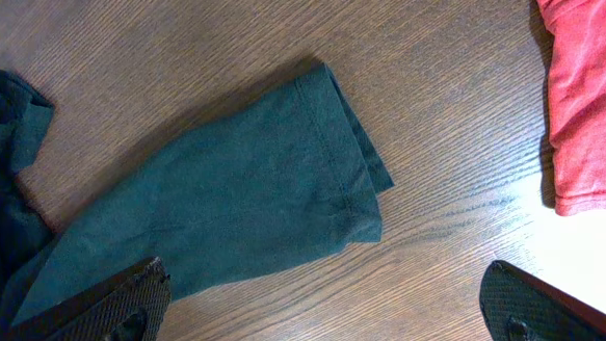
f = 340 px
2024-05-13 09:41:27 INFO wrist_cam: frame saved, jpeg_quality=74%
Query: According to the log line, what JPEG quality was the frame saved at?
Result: 74%
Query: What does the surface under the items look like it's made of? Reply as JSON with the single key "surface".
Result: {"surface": "wood"}
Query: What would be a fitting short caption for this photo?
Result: Folded fabrics awaiting a robot gripper
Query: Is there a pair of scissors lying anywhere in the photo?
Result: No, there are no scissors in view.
Query: how far should the hand go to the side and up or down to be in front of the point @ (x=604, y=81)
Result: Right: 7.1 inches / up: 0.9 inches.
